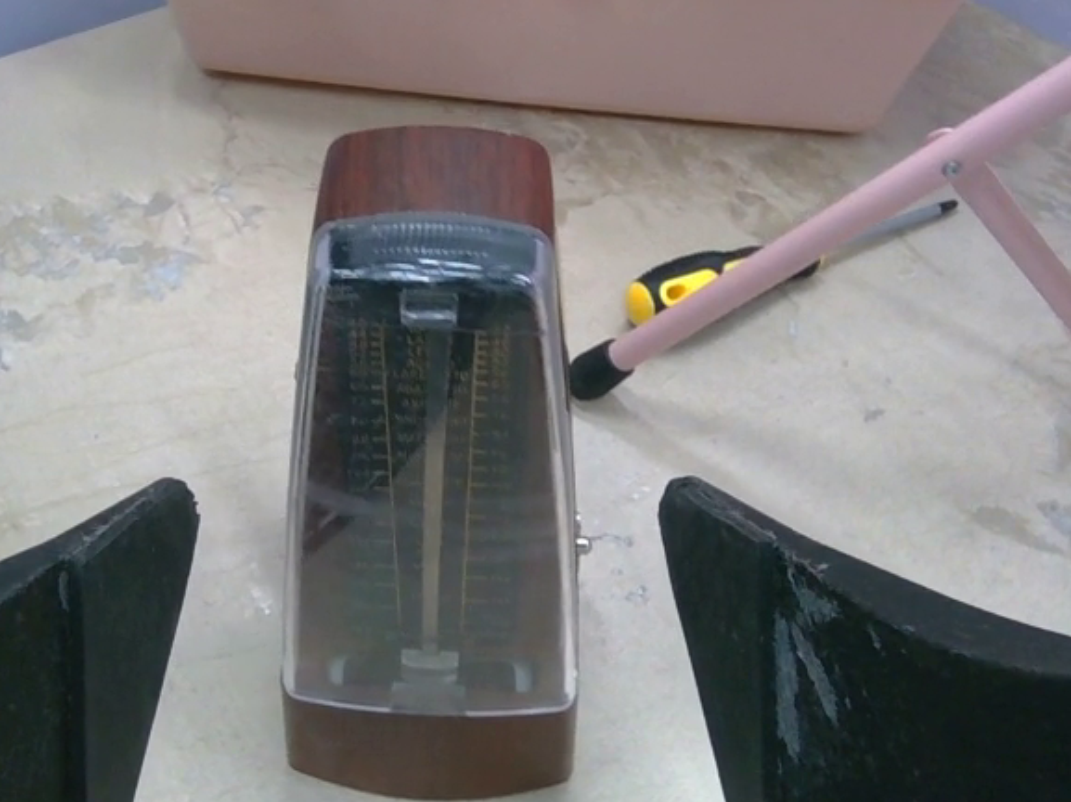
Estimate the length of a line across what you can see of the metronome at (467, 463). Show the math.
Actual span ≈ 5.0 cm
Edge pixels: (291, 458), (571, 467)
Span in the image = √((571 − 291)² + (467 − 458)²) = 280 px
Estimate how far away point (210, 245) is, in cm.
39.9
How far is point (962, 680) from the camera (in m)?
0.066
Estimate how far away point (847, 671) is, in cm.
8.4
